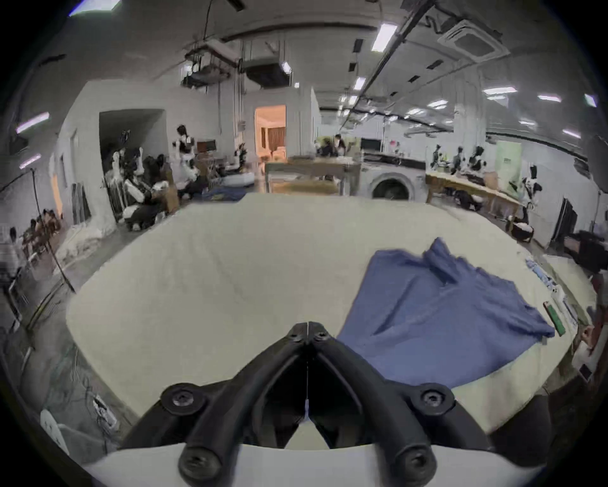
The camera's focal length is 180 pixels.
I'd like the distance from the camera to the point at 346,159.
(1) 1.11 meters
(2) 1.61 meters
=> 2
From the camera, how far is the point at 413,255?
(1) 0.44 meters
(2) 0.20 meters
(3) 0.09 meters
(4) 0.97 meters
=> 1
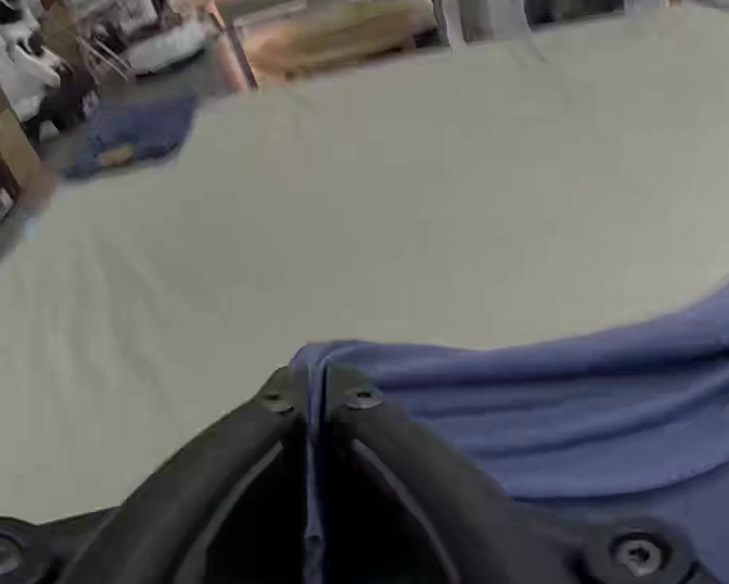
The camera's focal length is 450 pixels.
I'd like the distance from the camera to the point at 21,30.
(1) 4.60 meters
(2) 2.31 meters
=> 2
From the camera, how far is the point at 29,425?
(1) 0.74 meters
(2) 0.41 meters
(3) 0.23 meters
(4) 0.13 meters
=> 2
